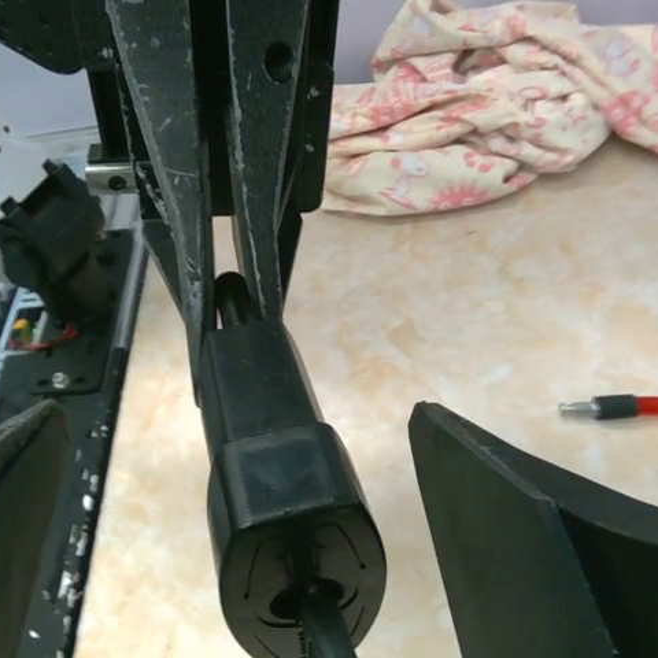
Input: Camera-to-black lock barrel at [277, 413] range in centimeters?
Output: about 10.7 centimetres
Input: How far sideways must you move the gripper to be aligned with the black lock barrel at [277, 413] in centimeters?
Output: right: 0.7 centimetres
